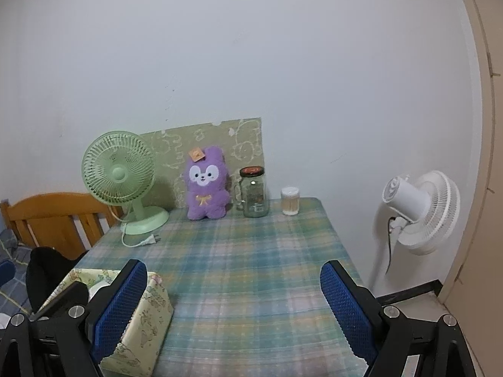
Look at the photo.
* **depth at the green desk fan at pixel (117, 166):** 56.8 centimetres
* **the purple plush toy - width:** 12.4 centimetres
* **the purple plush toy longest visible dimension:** 21.9 centimetres
